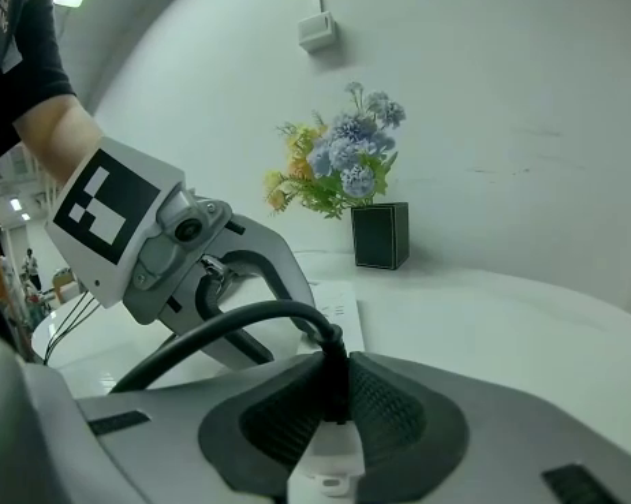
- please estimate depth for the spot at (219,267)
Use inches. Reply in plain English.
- Measured from the camera, the spot at (219,267) is 5.7 inches away.
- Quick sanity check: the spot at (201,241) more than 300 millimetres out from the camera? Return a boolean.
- False
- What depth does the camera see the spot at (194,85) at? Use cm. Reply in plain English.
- Looking through the camera, the spot at (194,85) is about 60.2 centimetres away.
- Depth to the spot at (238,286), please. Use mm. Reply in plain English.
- The spot at (238,286) appears at a camera distance of 405 millimetres.
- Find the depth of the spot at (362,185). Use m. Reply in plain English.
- The z-distance from the camera to the spot at (362,185) is 0.249 metres.
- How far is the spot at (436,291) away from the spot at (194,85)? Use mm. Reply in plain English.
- The spot at (436,291) and the spot at (194,85) sit about 998 millimetres from each other.
